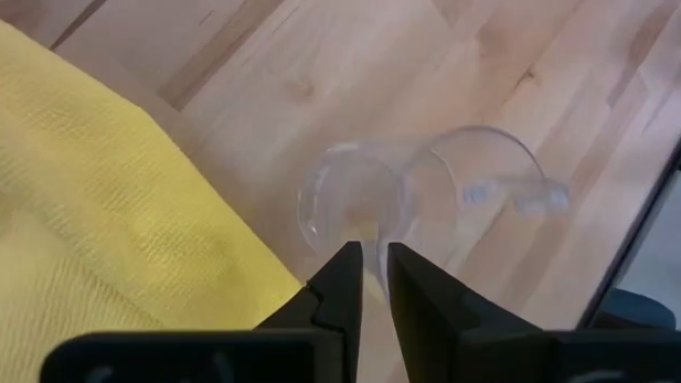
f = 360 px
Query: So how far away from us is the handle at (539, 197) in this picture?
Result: 0.251 m
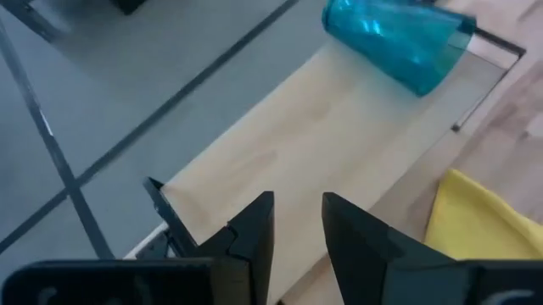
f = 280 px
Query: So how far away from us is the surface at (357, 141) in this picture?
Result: 0.317 m
